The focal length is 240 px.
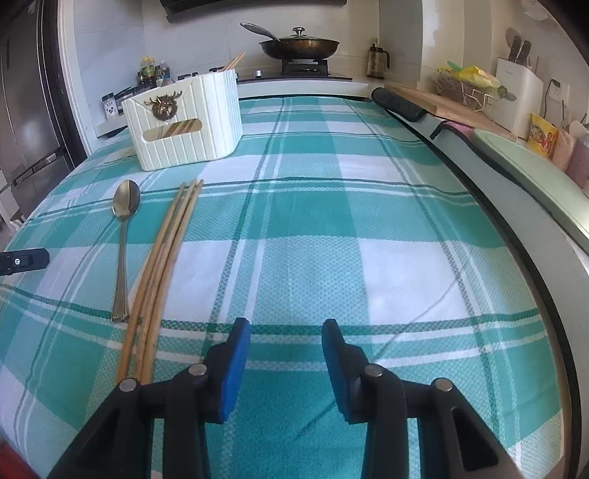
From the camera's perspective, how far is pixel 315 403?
0.327 ft

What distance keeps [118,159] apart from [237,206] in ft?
1.292

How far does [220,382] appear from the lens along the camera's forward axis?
6.6 cm

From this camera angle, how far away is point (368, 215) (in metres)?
0.210

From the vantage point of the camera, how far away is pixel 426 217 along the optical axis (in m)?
0.208

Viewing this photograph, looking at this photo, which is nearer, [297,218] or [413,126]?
[297,218]

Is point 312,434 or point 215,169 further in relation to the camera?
point 215,169

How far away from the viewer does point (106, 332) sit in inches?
4.89

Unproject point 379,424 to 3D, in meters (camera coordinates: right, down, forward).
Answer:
(0.024, 0.049, 0.048)

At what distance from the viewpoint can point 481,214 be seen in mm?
215

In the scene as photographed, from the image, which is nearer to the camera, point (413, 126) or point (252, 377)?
point (252, 377)

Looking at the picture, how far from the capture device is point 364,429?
0.087 metres

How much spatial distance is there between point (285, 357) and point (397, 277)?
9.5 centimetres

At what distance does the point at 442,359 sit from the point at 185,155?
0.363 meters

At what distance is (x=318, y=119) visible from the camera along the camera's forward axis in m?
0.446

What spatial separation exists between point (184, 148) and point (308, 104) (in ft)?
1.291

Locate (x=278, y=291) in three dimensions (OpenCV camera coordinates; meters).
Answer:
(-0.010, 0.034, 0.154)

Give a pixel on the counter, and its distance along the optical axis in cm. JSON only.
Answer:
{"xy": [367, 244], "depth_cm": 18.2}
